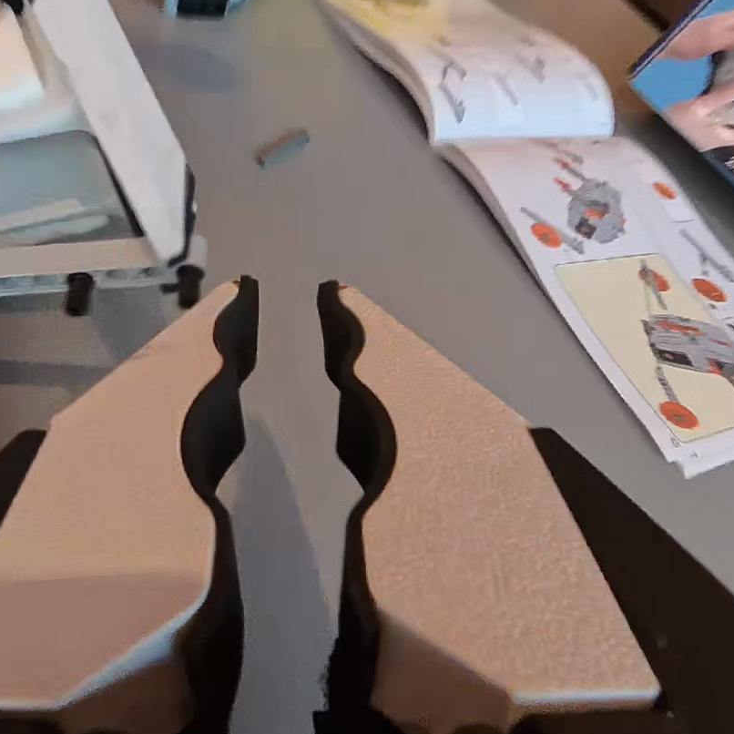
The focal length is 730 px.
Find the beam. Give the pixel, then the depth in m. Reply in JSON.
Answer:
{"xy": [15, 277], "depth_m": 0.150}

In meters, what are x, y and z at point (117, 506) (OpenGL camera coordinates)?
(-0.028, -0.016, -0.081)

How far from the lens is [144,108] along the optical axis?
153mm

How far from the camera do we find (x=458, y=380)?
0.106 meters

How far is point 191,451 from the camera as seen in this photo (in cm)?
9.2

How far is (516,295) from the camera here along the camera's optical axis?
0.306 m

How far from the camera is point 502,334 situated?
28.8cm

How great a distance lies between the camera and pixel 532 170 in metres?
0.347

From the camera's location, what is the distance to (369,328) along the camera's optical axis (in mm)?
115

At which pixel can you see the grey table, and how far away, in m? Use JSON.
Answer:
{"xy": [374, 249], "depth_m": 0.295}

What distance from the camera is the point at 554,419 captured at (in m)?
0.270

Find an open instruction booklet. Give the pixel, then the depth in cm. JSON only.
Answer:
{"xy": [611, 229], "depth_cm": 34.8}
